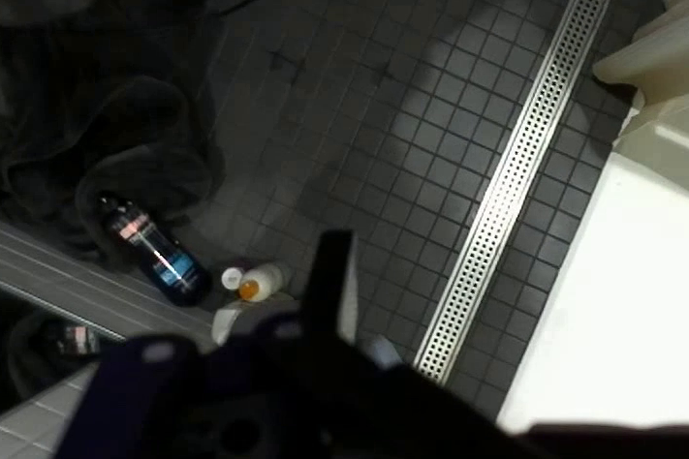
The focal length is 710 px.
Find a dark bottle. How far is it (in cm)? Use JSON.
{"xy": [172, 269], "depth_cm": 131.5}
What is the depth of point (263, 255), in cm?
140.3
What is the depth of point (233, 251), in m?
1.400
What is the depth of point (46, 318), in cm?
126.4
